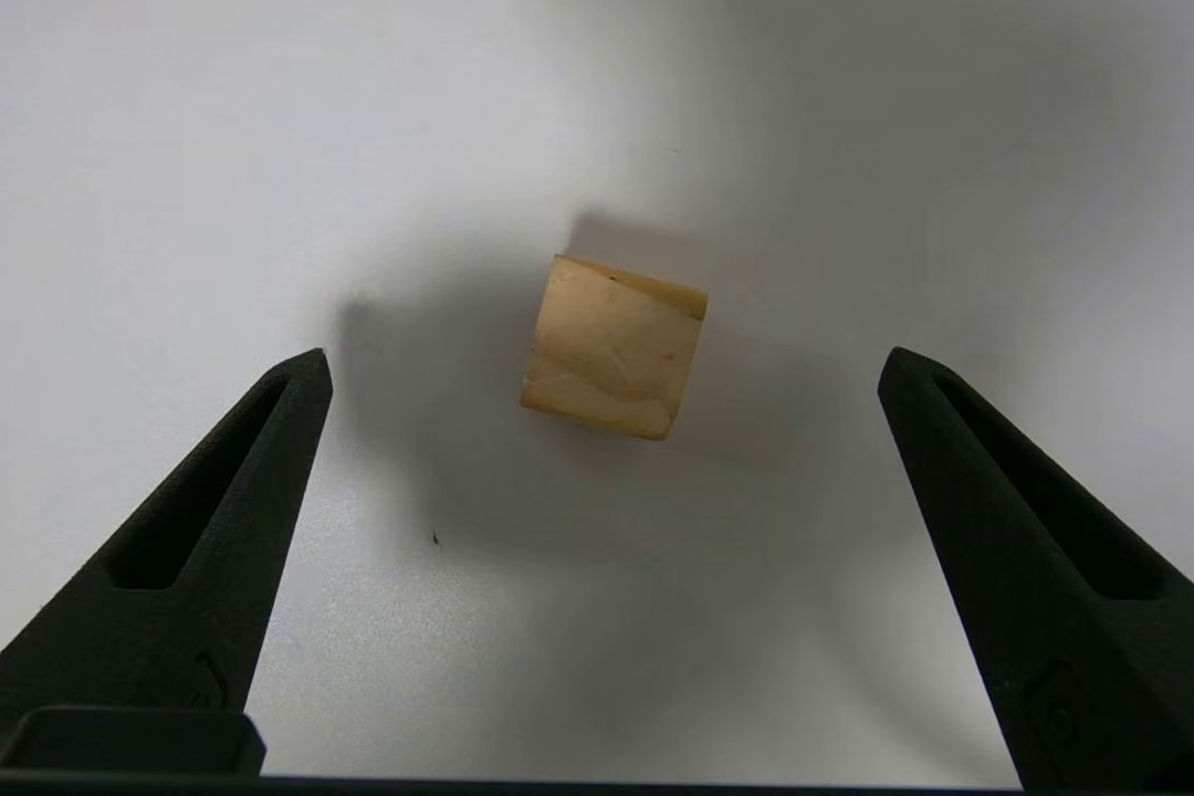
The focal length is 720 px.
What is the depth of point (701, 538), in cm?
14.2
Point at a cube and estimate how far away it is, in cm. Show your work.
Location: (614, 347)
Edges: (535, 328), (691, 370)
Apparent span = √((691 − 535)² + (370 − 328)²) = 162 px
Physical span ≈ 2.6 cm
Distance = focal length × physical span / apparent span = 720 × 2.6 / 162 = 11.6 cm
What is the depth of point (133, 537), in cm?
7.8
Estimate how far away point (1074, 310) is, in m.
0.135
